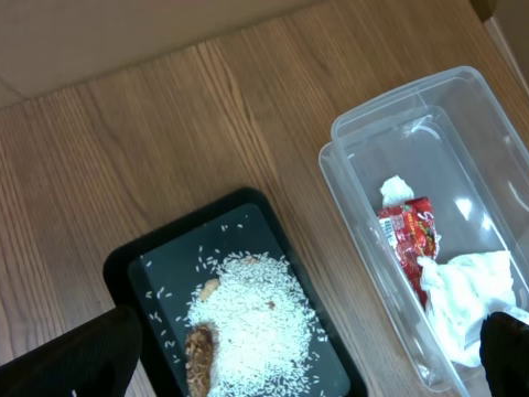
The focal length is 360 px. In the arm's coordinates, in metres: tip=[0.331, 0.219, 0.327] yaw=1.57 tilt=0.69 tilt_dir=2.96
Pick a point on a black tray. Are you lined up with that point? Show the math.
Black tray: at (153, 264)
Where the gripper would land if it went straight down: (271, 291)
Offset right in the image ≈ -0.133 m
Offset up in the image ≈ 0.029 m
Image right, in the arm's axes = (cos(yaw), sin(yaw)) = (cos(1.57), sin(1.57)) = (0.001, 1.000)
Image up, in the arm's axes = (-sin(yaw), cos(yaw)) = (-1.000, 0.001)
Move = offset right × image right + offset up × image up = -0.133 × (0.001, 1.000) + 0.029 × (-1.000, 0.001) = (-0.029, -0.133) m
Target = tip + move = (0.331, 0.219) + (-0.029, -0.133) = (0.302, 0.086) m
Length of the move = √((-0.029)² + (-0.133)²) = 0.136 m
Lined up (within 0.02 m)? 0.136 ≥ 0.02, so no
